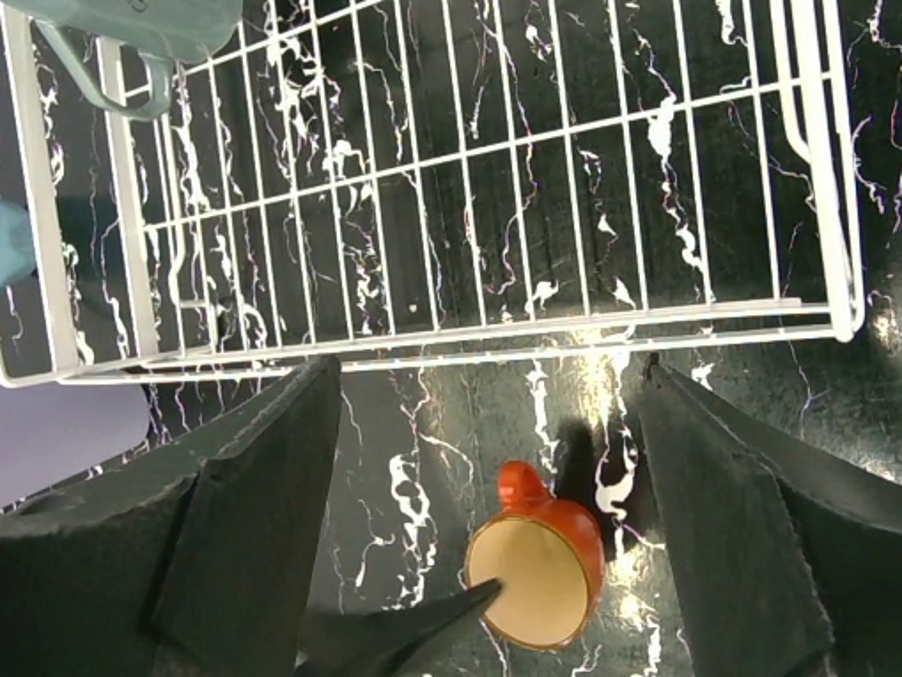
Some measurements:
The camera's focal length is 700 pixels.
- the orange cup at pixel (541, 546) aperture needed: 2.4 inches.
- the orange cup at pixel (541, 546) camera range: 12.4 inches.
